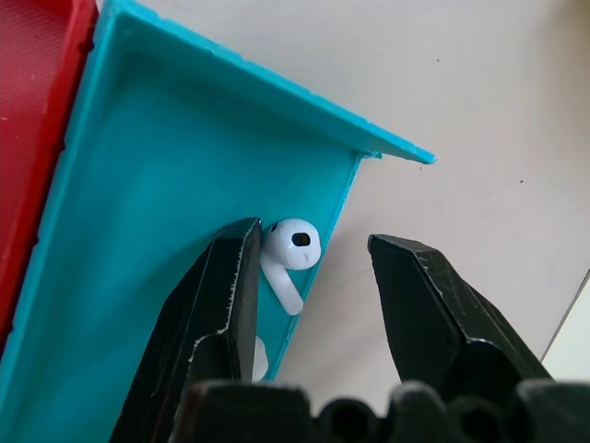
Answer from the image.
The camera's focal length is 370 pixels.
Say how far the surface at (443, 283) is from the surface at (335, 349).
Answer: 6.6 centimeters
Locate the teal tray with one point.
Answer: (167, 240)
Judge whether the surface at (209, 99) lies more than 4 centimeters away from the camera.
Answer: yep
